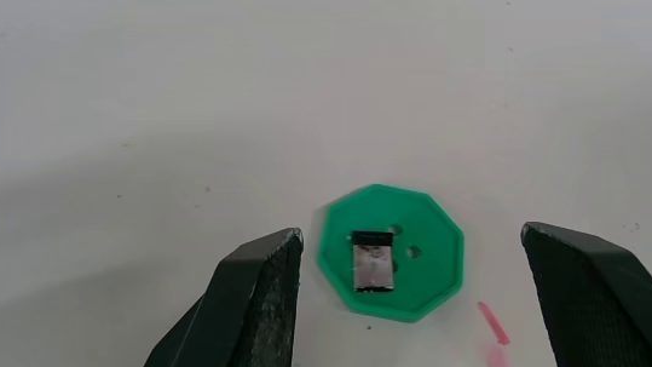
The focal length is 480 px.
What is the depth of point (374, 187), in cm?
15.8
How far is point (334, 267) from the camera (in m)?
0.141
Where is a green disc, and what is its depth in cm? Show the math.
Location: (426, 236)
Opposite edges: (322, 239), (462, 266)
Size in pixels = sqrt((462 - 322)^2 + (266 - 239)^2) = 143 px
Actual size ≈ 4.4 cm
Depth = focal length * actual size / size in pixels = 480 * 4.4 / 143 = 14.8 cm
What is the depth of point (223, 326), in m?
0.062
